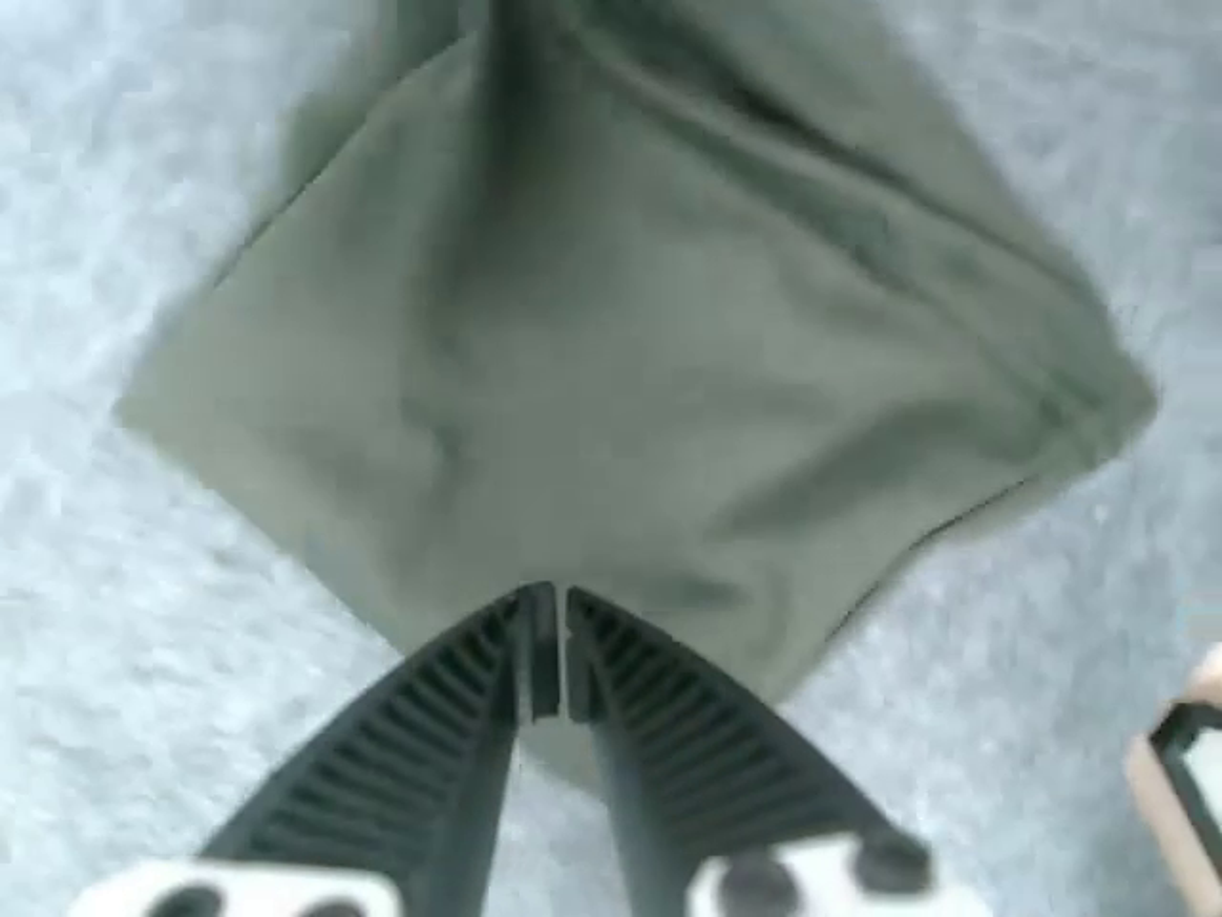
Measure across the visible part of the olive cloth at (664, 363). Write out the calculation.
Physical size ≈ 16.4 cm
Endpoints: (399, 649), (925, 84)
Size in pixels = √((925 − 399)² + (649 − 84)²) = 772 px
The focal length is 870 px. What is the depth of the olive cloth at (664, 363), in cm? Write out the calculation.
Depth = focal length × physical size ÷ size in pixels = 870 × 16.4 ÷ 772 = 18.5 cm
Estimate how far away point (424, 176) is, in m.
0.16
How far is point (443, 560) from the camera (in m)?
0.20
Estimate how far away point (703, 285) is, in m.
0.17
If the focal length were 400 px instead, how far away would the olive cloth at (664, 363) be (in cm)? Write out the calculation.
Depth = focal length × physical size ÷ size in pixels = 400 × 16.4 ÷ 772 = 8.5 cm
